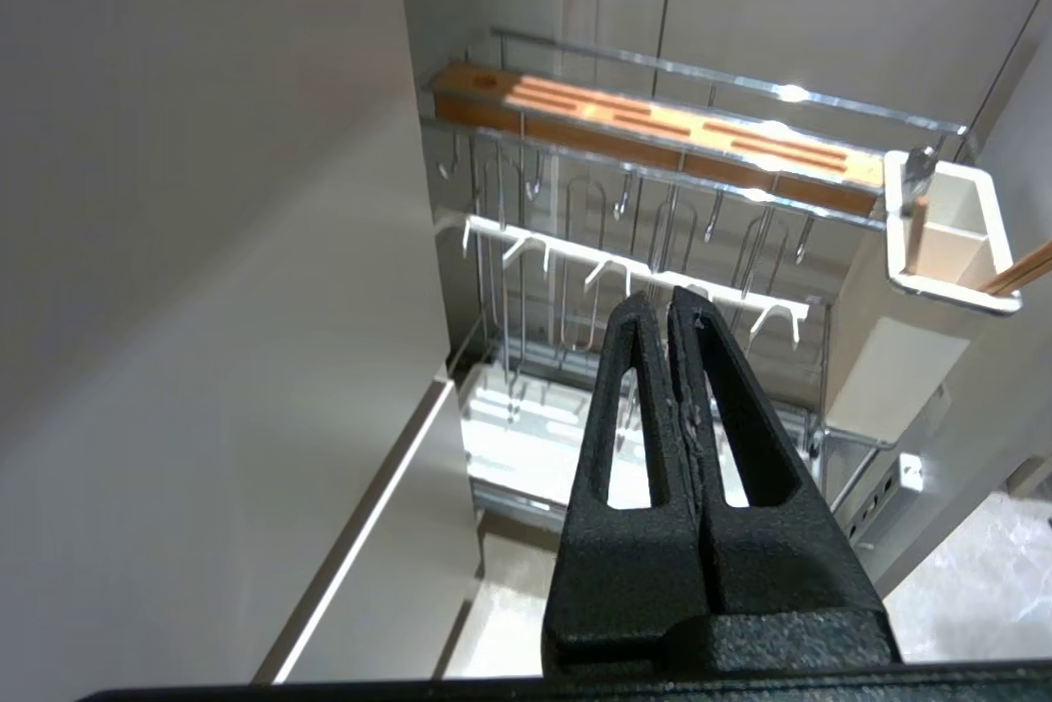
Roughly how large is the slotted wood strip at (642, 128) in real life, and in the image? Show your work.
True span ≈ 35.1 cm
Endpoints: (434, 81), (881, 184)
Apparent span = sqrt((881 - 434)^2 + (184 - 81)^2) = 459 px
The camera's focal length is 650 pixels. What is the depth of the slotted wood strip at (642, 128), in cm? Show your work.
Depth = focal length * true span / apparent span = 650 * 35.1 / 459 = 49.7 cm
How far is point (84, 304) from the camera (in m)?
0.186
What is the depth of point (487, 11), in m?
0.589
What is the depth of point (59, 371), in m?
0.184
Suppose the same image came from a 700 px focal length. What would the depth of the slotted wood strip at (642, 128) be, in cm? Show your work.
Depth = focal length * true span / apparent span = 700 * 35.1 / 459 = 53.5 cm
